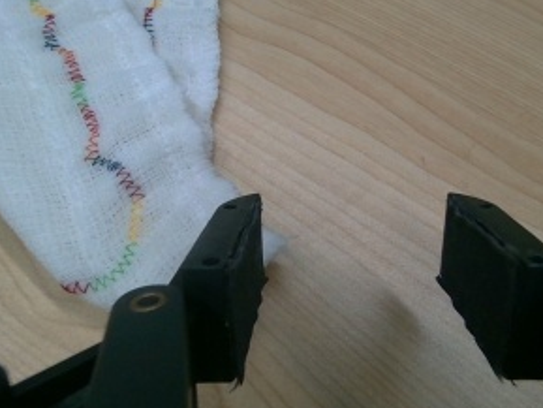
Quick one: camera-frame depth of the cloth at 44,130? about 4.6 inches
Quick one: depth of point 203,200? about 4.2 inches
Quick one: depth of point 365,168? about 5.6 inches
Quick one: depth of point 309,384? about 4.3 inches
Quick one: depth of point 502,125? about 6.0 inches
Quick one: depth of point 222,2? about 7.4 inches
